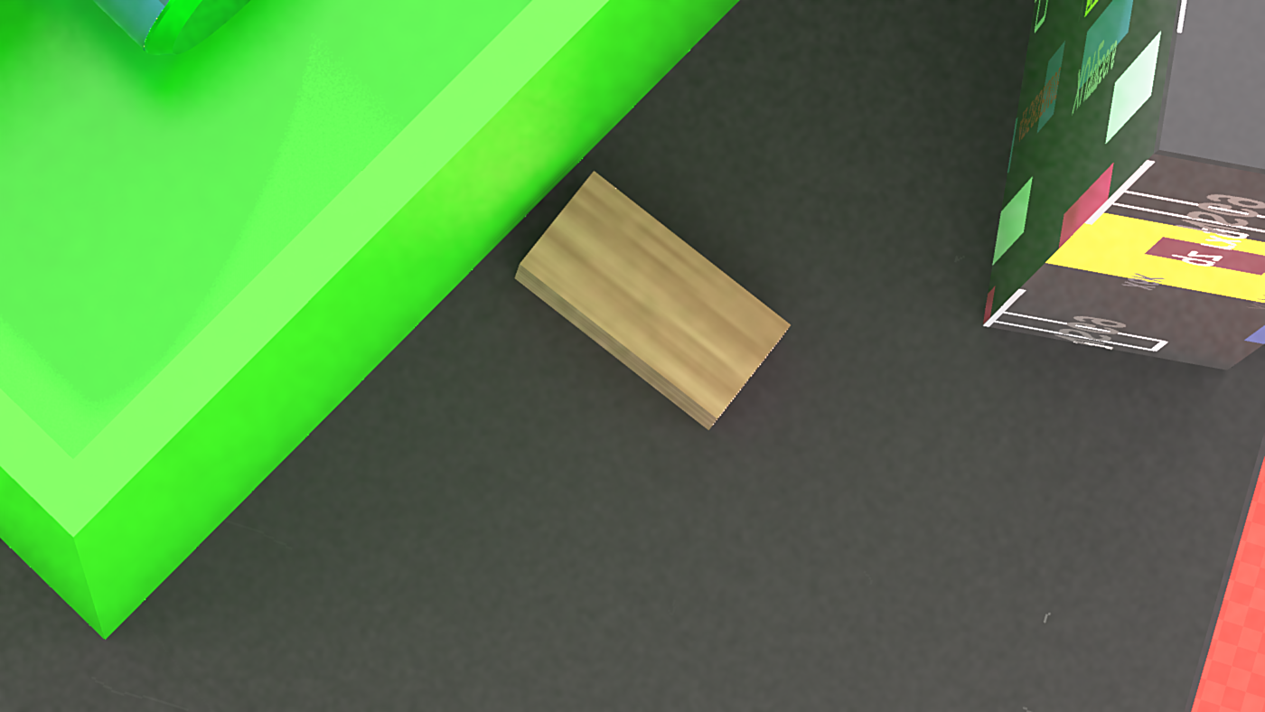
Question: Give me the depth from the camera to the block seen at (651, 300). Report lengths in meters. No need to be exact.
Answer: Approximately 1.14 m.

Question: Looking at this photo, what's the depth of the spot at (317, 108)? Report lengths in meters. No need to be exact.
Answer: Close to 1.15 m.

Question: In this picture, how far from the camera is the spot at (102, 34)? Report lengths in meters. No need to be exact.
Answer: Looks like 1.15 m.

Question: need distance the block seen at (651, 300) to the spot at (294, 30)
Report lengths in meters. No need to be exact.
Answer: 0.11 m

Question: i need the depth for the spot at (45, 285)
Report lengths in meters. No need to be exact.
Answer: Its depth is about 1.14 m.

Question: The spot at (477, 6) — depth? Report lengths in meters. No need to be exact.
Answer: Roughly 1.16 m from the viewpoint.

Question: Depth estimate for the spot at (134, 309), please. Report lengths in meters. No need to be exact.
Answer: About 1.14 m from the camera.

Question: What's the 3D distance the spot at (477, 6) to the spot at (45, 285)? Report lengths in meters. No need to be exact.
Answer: About 0.12 m apart.

